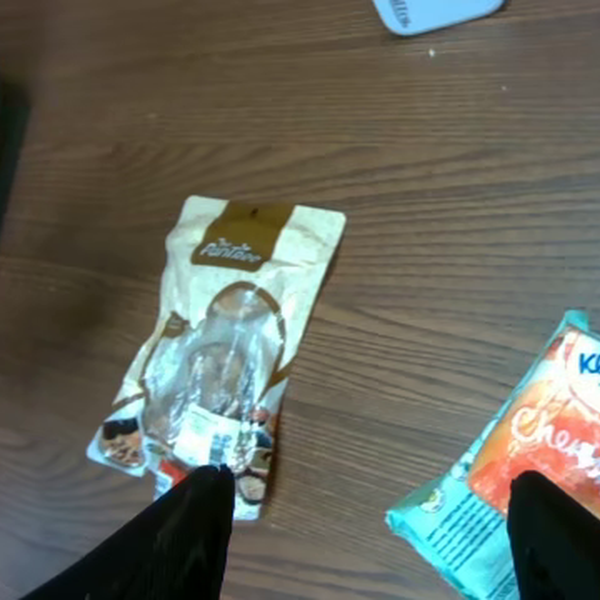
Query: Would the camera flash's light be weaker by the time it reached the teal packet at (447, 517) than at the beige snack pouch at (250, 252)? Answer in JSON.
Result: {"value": "no"}
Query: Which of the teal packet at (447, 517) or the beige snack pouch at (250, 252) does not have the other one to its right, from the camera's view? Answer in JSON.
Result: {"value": "the teal packet"}
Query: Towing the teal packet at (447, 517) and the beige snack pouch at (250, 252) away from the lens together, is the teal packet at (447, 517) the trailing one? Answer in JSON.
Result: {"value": "yes"}
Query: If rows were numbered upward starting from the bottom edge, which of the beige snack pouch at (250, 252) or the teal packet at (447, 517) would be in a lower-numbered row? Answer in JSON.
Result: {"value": "the teal packet"}
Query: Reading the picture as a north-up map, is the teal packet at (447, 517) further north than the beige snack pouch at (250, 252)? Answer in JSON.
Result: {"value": "no"}
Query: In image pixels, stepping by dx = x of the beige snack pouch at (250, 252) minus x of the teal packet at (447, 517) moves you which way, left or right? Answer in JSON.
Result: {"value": "left"}
